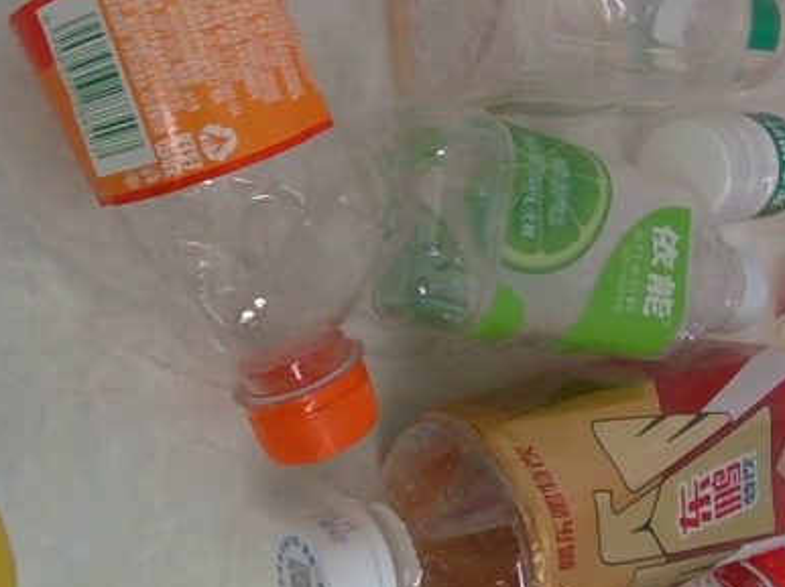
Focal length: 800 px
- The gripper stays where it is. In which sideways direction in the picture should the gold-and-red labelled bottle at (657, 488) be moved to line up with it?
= left
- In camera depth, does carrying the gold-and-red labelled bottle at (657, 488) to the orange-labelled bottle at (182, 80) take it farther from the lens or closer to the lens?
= closer
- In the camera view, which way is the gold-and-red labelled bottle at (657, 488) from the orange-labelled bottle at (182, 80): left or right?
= right
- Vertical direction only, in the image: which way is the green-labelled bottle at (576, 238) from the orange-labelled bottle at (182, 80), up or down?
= down
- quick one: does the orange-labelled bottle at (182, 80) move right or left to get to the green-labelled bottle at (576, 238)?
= right
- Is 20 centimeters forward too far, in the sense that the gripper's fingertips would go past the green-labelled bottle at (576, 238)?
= yes
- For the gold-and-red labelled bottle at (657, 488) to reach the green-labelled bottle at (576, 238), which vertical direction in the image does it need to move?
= up
